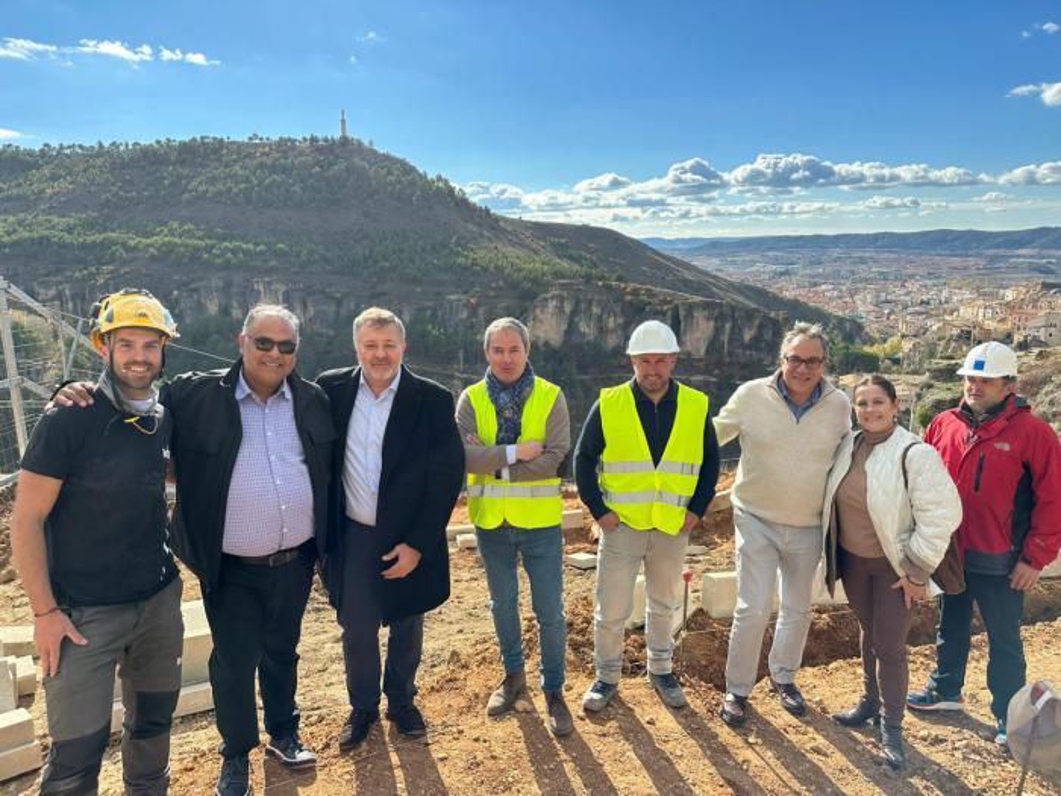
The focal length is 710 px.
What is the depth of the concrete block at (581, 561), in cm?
752.3
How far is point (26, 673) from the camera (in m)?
4.89
